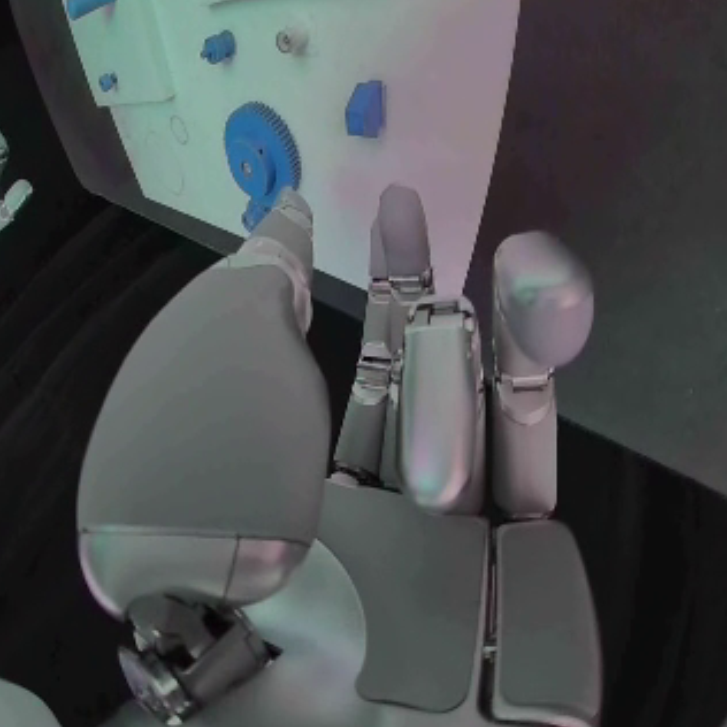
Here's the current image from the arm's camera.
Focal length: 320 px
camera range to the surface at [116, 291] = 57.7 centimetres
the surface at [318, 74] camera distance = 13.5 centimetres
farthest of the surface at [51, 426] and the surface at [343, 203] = the surface at [51, 426]
